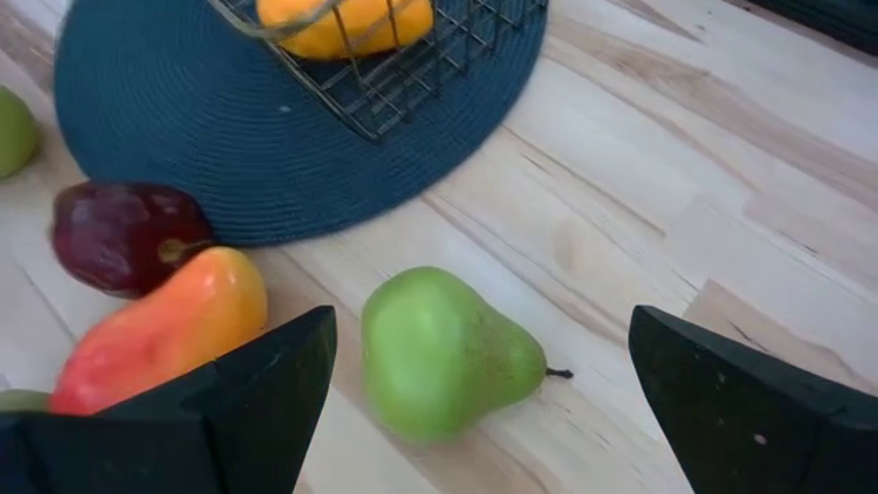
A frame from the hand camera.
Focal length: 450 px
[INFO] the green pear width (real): 7 cm
